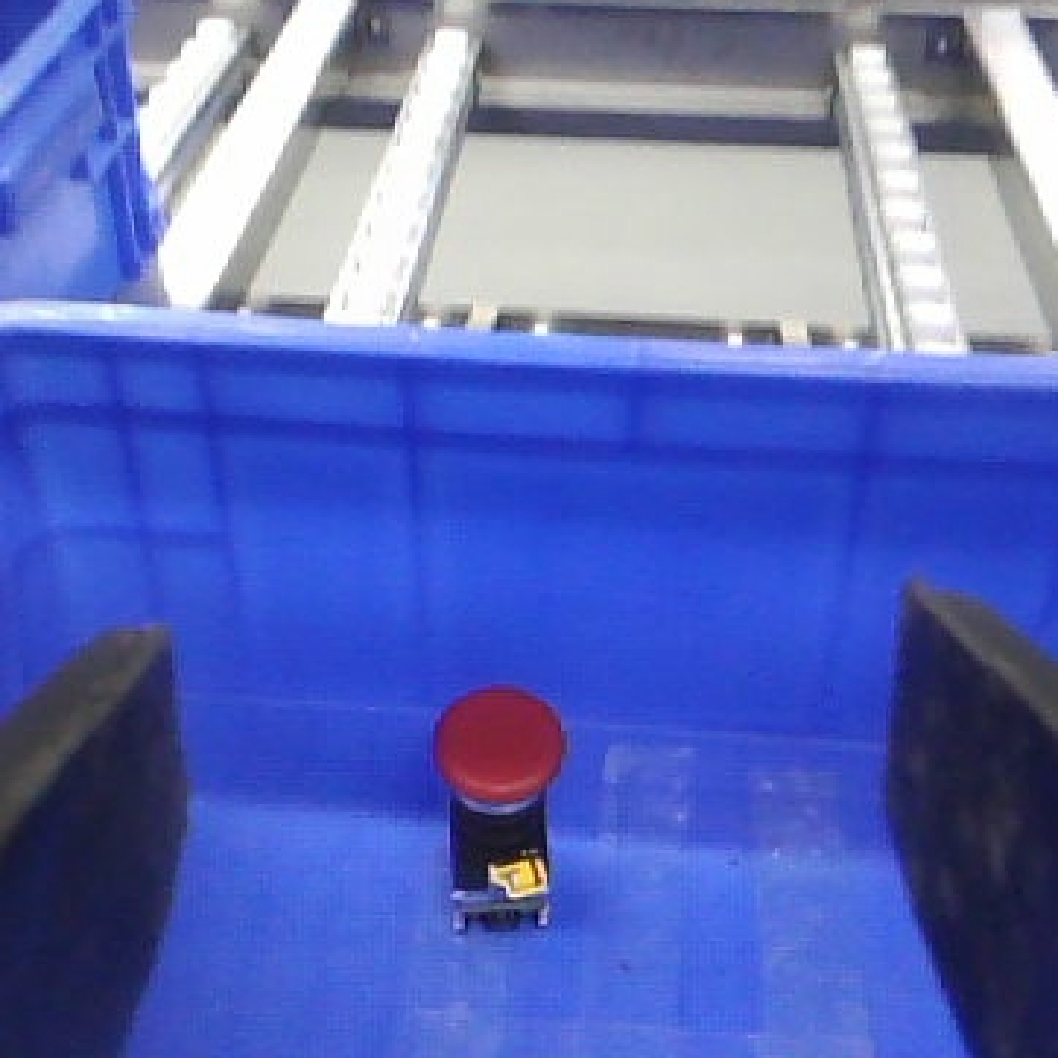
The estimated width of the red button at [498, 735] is 3.7 centimeters.
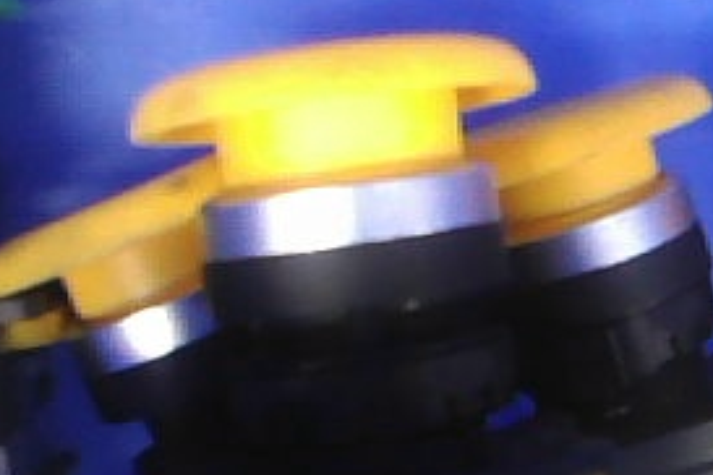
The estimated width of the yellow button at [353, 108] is 1.2 centimeters.
